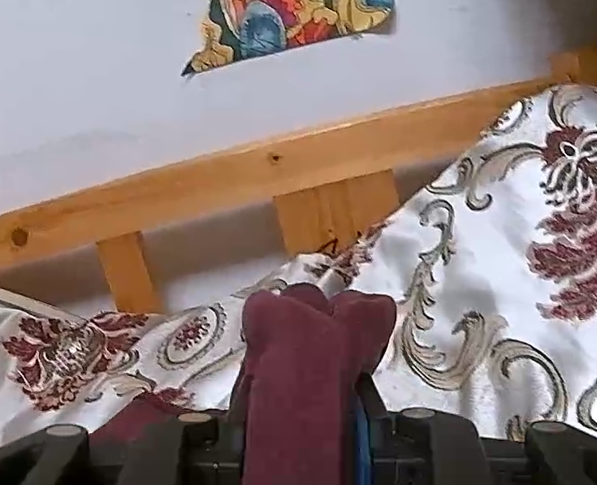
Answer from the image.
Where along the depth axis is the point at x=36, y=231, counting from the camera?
approximately 59.6 cm

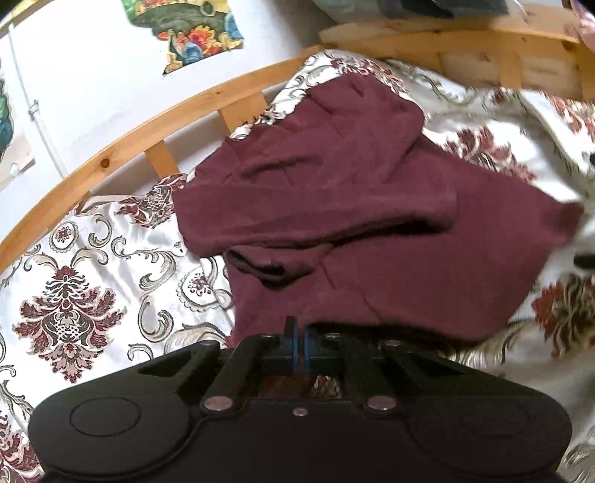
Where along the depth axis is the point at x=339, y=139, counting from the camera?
approximately 42.4 cm

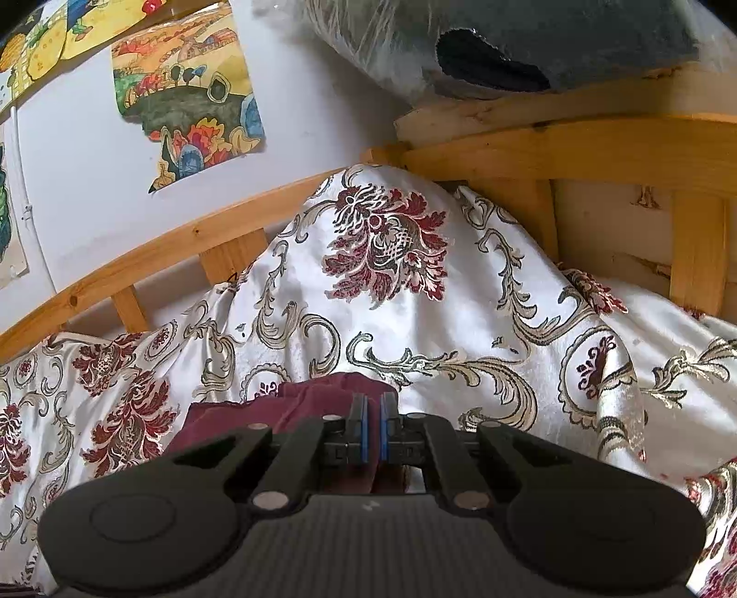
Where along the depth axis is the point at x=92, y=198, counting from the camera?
approximately 45.9 cm

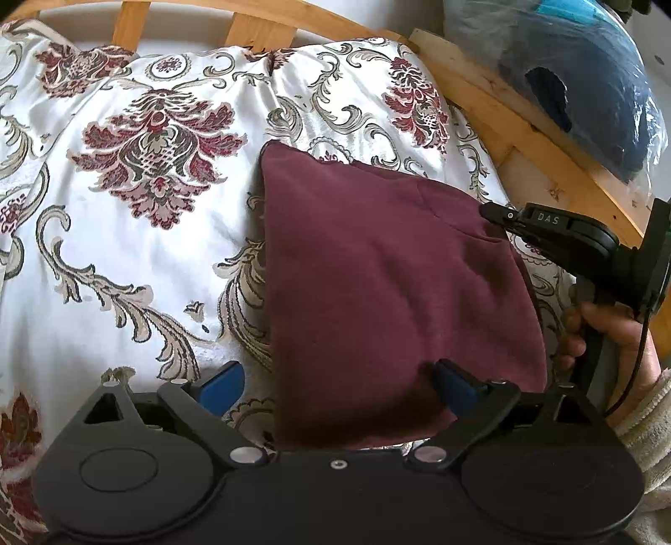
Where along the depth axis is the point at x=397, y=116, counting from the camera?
approximately 38.4 cm

